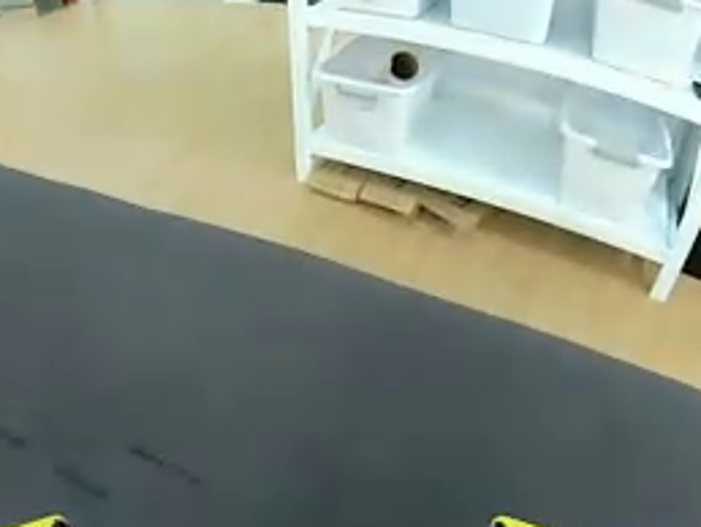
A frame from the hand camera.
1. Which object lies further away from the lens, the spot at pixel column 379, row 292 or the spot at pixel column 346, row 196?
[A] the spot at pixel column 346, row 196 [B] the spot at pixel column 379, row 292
[A]
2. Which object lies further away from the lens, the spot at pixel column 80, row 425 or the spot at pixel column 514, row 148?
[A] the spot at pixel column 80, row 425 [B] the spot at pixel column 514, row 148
[B]
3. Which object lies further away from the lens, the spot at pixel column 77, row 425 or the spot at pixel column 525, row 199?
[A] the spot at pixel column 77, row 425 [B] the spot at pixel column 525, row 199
[B]
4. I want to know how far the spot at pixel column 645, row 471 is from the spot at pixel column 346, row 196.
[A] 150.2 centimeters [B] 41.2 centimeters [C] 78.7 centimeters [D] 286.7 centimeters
[A]
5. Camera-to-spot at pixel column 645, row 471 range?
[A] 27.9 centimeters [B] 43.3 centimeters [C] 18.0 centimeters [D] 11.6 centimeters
[A]
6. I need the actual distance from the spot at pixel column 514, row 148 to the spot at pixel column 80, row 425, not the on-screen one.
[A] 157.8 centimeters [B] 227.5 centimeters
[A]
